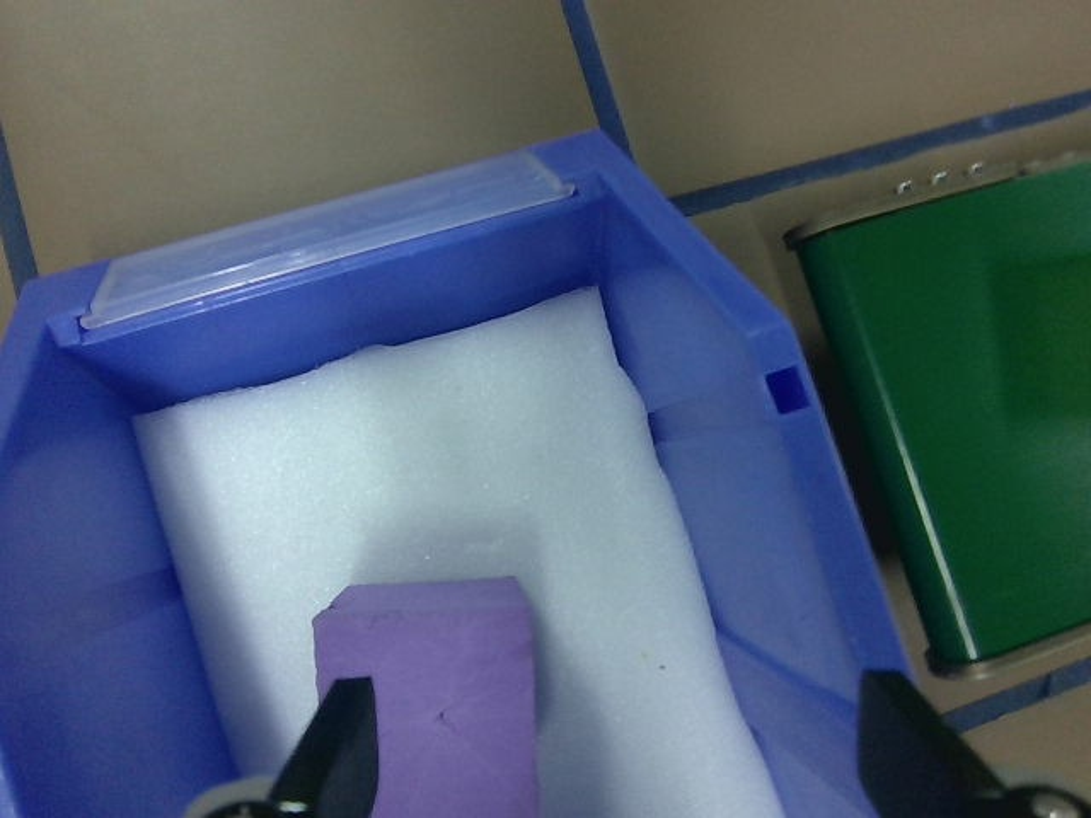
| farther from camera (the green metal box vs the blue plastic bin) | The green metal box |
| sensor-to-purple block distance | 0.214 m |
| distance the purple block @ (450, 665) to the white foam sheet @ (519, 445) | 0.091 m |
